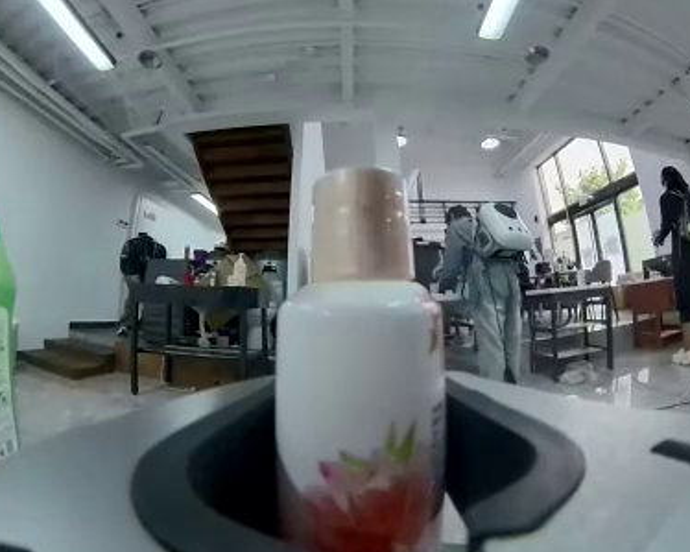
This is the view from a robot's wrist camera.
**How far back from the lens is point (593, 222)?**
Around 17.9ft

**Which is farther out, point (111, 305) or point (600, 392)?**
Point (111, 305)

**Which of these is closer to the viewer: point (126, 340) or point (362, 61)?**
Point (362, 61)

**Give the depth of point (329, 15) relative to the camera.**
Around 5.4ft

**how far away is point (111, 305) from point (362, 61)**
Around 14.8ft

